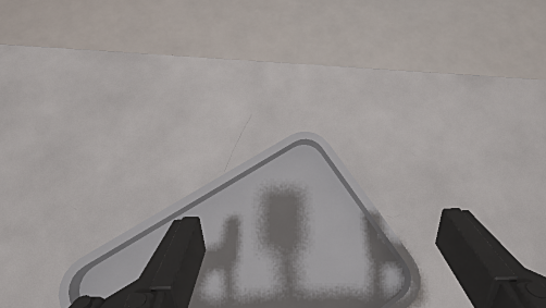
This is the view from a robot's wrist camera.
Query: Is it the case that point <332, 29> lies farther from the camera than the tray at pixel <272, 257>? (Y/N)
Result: Y.
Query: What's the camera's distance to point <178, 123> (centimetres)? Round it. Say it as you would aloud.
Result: Twenty-eight centimetres.
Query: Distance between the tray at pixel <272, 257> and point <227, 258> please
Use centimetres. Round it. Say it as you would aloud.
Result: Three centimetres.
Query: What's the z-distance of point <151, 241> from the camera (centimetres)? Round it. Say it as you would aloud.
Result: Twenty-five centimetres.
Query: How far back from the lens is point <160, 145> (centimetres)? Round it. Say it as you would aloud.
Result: Twenty-eight centimetres.
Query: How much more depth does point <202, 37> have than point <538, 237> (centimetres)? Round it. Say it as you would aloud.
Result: Ninety centimetres.
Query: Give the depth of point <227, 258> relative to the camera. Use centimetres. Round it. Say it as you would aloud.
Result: Twenty-four centimetres.
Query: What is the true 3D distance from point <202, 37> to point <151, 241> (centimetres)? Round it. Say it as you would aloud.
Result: One hundred two centimetres.
